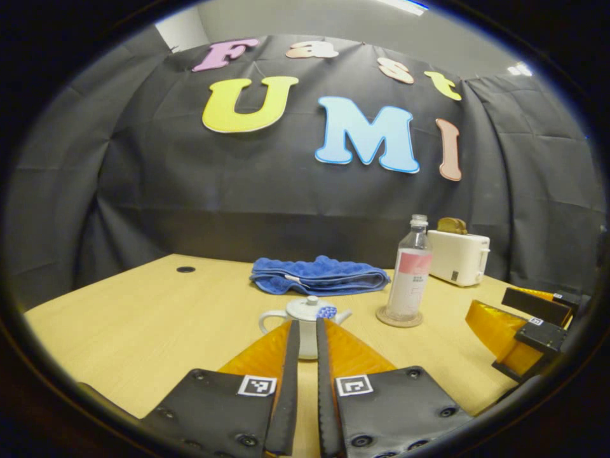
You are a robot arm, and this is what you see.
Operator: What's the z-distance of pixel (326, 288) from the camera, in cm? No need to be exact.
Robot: 46 cm
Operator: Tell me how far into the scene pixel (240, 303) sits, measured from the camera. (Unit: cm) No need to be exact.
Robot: 37 cm
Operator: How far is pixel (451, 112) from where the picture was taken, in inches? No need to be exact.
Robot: 25 in
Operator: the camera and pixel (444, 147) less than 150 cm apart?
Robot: yes
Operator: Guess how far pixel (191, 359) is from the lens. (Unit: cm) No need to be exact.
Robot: 17 cm
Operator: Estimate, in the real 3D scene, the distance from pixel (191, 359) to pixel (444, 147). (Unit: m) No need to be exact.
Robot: 1.04 m
